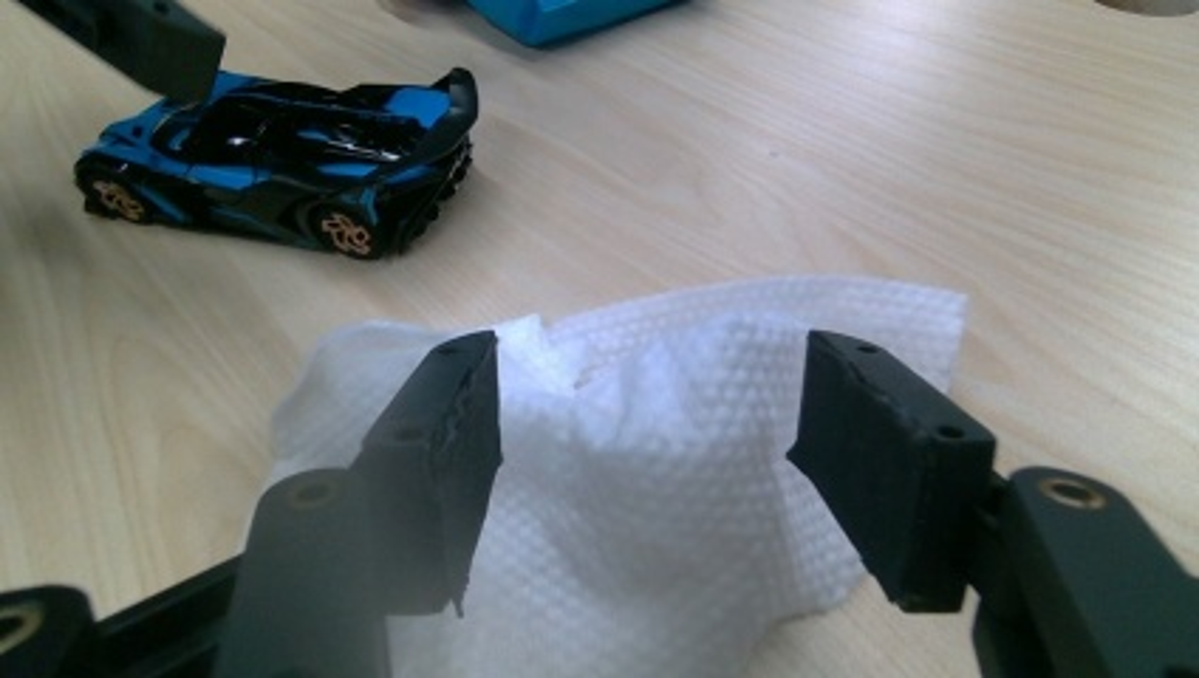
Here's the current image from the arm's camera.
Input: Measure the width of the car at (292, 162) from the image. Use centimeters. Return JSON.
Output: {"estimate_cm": 5.5}
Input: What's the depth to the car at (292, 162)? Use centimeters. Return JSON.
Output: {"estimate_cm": 19.1}
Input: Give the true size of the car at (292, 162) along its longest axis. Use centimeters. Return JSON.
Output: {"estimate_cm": 13.1}
